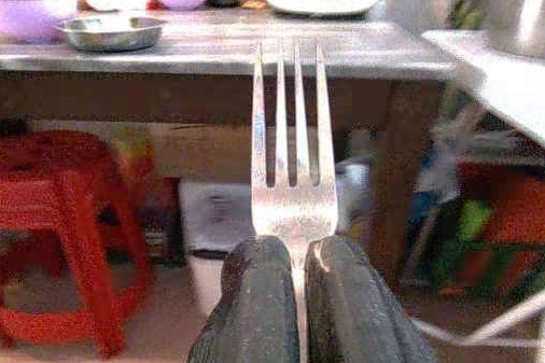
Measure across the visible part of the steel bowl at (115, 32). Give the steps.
Actual size ≈ 13.1 cm
Edge pixels: (64, 32), (161, 32)
Apparent size = 161 - 64 = 97 px
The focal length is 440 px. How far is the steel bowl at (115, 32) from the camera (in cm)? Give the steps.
Depth = focal length × actual size / apparent size = 440 × 13.1 / 97 = 59.4 cm
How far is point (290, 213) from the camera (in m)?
0.11
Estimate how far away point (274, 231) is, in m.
0.11
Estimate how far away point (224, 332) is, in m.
0.07
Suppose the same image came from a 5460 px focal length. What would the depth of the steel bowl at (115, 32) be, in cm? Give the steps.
Depth = focal length × actual size / apparent size = 5460 × 13.1 / 97 = 737.4 cm
